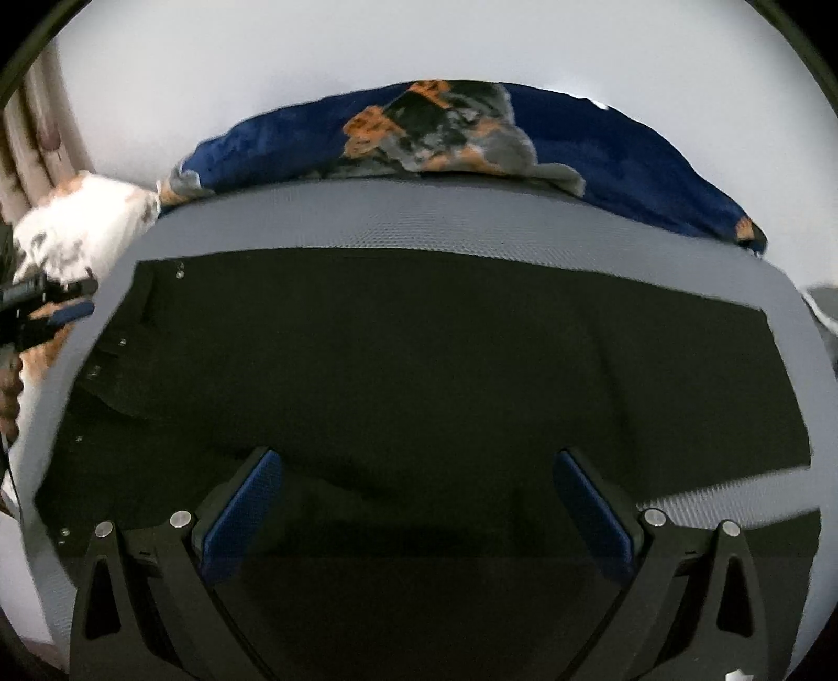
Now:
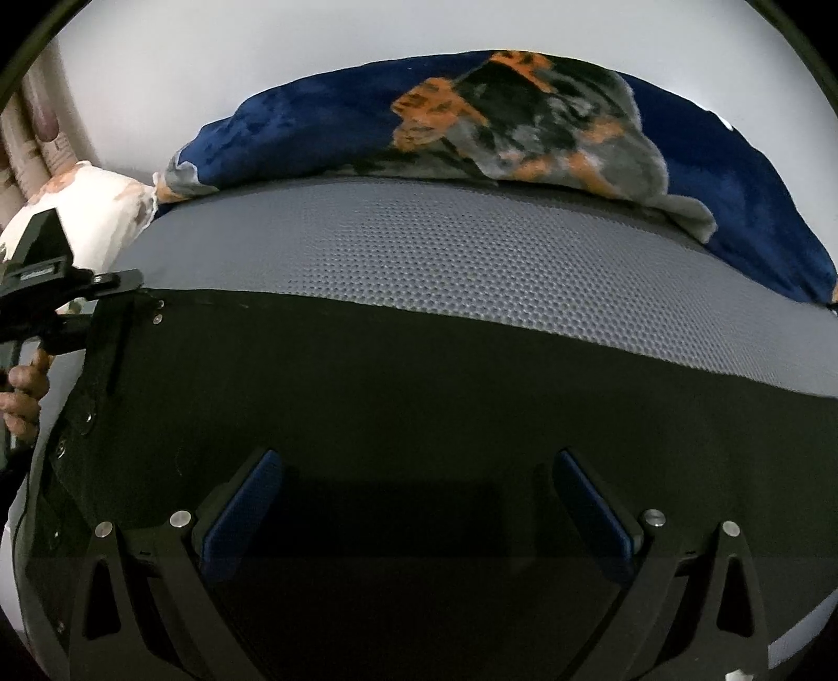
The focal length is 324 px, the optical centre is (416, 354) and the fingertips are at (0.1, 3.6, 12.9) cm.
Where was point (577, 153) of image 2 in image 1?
[467, 146]
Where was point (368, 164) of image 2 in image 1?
[328, 169]
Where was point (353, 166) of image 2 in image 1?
[318, 171]
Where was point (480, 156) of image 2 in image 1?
[402, 157]
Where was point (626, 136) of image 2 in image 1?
[501, 129]
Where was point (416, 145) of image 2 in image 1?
[359, 153]
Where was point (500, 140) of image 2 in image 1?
[416, 145]
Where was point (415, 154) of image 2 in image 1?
[359, 159]
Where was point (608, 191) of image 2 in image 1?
[493, 170]
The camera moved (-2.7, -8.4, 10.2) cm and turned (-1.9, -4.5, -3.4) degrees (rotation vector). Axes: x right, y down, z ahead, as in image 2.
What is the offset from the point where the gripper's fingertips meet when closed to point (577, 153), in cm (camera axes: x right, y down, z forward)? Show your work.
Same point in image 1: (467, 146)
Lens distortion: too large to triangulate
Depth: about 18.3 cm
Right of the camera: about 11.9 cm
Down from the camera: about -14.9 cm
From the fingertips = (right, down, depth) - fingertips = (11.9, -14.9, 18.3) - (0.1, 3.6, 12.9) = (11.8, -18.5, 5.4) cm
Would the fingertips close on that exact spot? no
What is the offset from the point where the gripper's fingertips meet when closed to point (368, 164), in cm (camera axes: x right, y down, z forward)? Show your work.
Same point in image 1: (328, 169)
Lens distortion: too large to triangulate
Depth: about 25.4 cm
Right of the camera: about -4.4 cm
Down from the camera: about -17.2 cm
From the fingertips = (right, down, depth) - fingertips = (-4.4, -17.2, 25.4) - (0.1, 3.6, 12.9) = (-4.5, -20.8, 12.5) cm
Would the fingertips close on that exact spot? no
